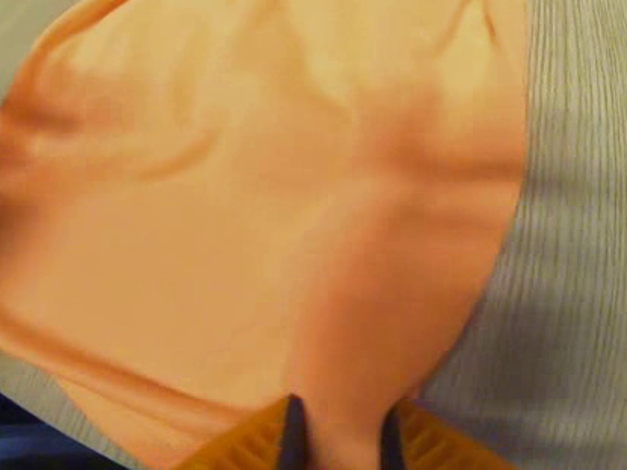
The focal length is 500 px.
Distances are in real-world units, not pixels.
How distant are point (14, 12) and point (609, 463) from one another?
541mm

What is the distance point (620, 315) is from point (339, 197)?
0.112 meters

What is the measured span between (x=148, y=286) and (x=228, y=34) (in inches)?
6.37

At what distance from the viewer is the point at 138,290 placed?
0.173 meters

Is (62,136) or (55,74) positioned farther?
(55,74)

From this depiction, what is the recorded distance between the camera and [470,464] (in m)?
0.101

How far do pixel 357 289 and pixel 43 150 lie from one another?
0.594 ft

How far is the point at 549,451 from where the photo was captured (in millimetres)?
123

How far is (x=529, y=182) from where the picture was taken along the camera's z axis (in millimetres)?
172

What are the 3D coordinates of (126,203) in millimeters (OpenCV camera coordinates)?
(-80, -14, 195)

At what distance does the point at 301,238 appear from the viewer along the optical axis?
0.564ft

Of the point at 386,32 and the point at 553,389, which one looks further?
the point at 386,32

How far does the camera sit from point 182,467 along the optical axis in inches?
4.05

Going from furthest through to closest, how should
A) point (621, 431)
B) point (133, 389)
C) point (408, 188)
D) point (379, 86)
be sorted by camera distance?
point (379, 86)
point (408, 188)
point (133, 389)
point (621, 431)

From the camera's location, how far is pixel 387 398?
137 mm

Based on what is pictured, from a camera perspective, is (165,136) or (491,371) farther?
(165,136)

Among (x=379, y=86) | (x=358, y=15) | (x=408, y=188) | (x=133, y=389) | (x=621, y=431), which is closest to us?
(x=621, y=431)

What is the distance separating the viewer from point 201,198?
19.0cm

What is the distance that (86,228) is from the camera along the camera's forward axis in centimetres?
19.1

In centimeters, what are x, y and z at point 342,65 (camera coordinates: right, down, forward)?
(1.3, -9.0, 21.5)

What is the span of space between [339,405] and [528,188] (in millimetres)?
113

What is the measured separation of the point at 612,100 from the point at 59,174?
0.869 ft

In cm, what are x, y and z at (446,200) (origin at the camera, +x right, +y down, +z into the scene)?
(4.8, -1.4, 16.9)
